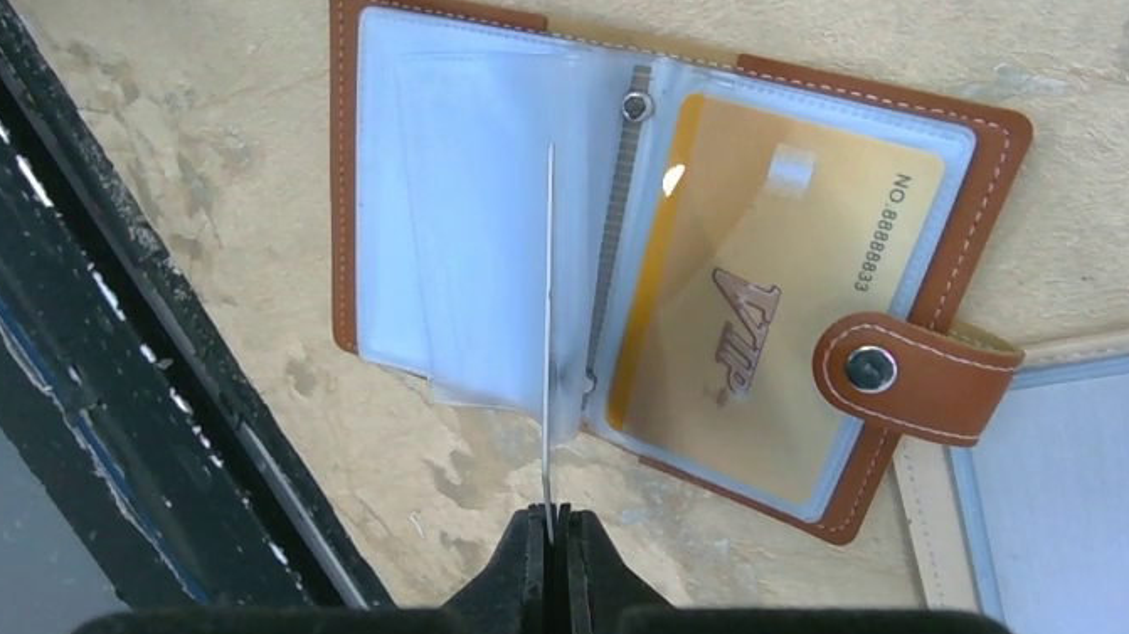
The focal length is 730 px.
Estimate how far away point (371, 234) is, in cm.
19.2
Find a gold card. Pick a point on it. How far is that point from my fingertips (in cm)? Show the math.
Where the fingertips would meet: at (559, 489), depth ≈ 14.8 cm
Gold card: at (789, 214), depth ≈ 15.3 cm
Forward = object depth - fingertip depth = 15.3 - 14.8 = 0.5 cm
Right of the fingertips ≈ 4.8 cm
Down from the fingertips ≈ -5.7 cm
Distance = sqrt(forward^2 + right^2 + down^2) = sqrt(0.5^2 + 4.8^2 + (-5.7)^2) = 7.5 cm
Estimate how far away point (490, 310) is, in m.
0.189
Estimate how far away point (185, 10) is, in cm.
20.4
